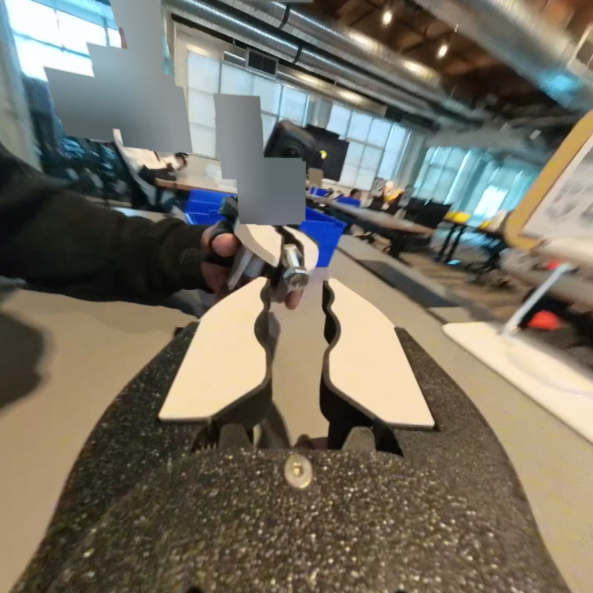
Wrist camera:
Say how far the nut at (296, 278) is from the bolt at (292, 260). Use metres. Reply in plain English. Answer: Between the nut at (296, 278) and the bolt at (292, 260), the distance is 0.015 metres.
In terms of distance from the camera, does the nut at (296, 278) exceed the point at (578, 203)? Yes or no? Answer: No
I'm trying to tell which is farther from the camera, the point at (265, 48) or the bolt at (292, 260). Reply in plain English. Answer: Seen from the camera, of the point at (265, 48) and the bolt at (292, 260) the further one is the point at (265, 48).
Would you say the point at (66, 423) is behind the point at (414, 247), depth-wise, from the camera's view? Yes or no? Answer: No
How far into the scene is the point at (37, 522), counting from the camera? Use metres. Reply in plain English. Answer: As far as I can tell, the point at (37, 522) is 0.127 metres from the camera.
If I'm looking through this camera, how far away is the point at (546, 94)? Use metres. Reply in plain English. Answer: As far as I can tell, the point at (546, 94) is 4.308 metres from the camera.
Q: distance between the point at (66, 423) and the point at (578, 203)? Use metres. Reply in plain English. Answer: The segment joining the point at (66, 423) and the point at (578, 203) has a length of 0.626 metres.
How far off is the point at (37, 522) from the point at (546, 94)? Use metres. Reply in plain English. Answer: The point at (546, 94) and the point at (37, 522) are 7.097 metres apart.
